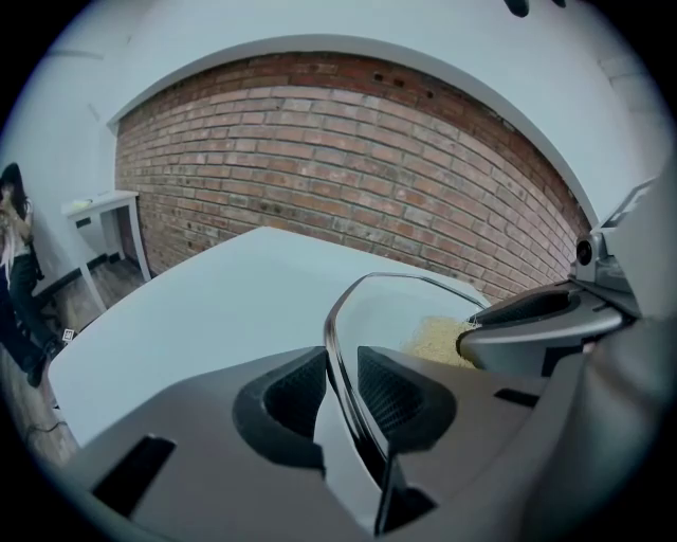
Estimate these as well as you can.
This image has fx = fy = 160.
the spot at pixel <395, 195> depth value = 0.526 m
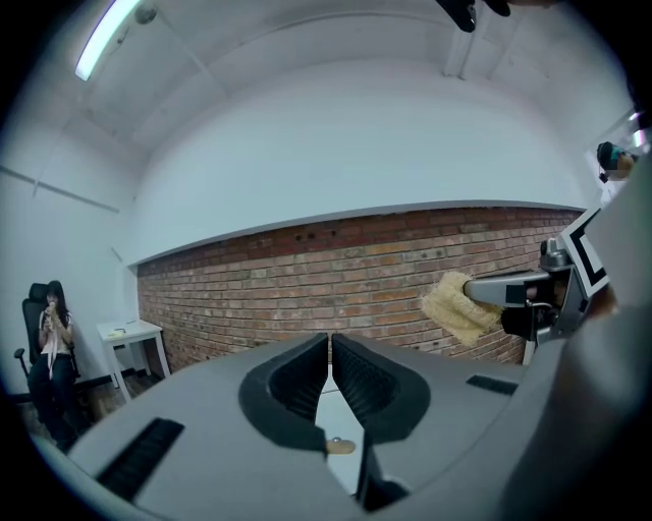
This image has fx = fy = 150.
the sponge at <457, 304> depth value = 0.156 m
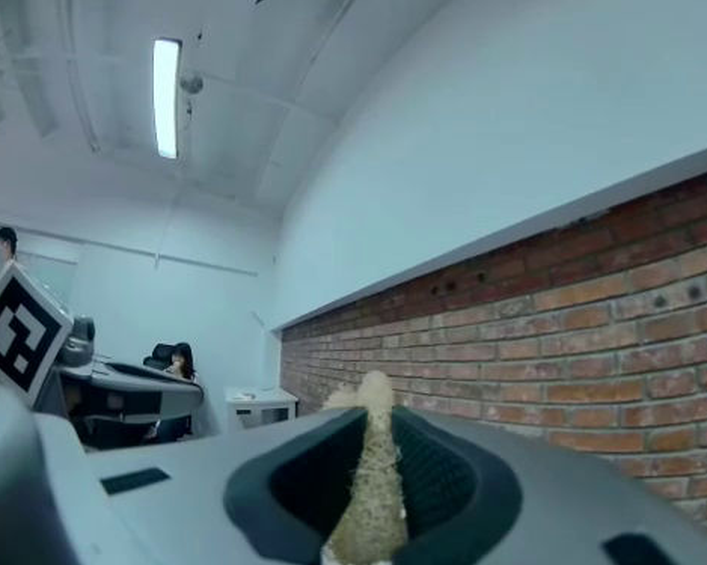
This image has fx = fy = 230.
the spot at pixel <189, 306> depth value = 2.311 m
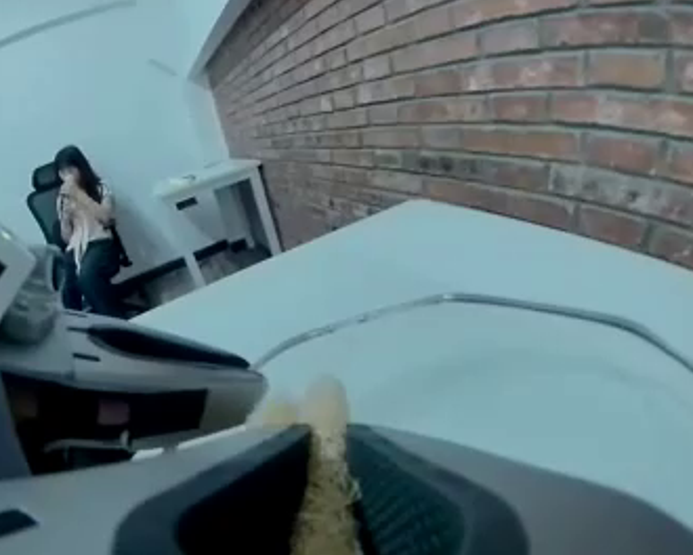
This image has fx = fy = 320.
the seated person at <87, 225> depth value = 1.511 m
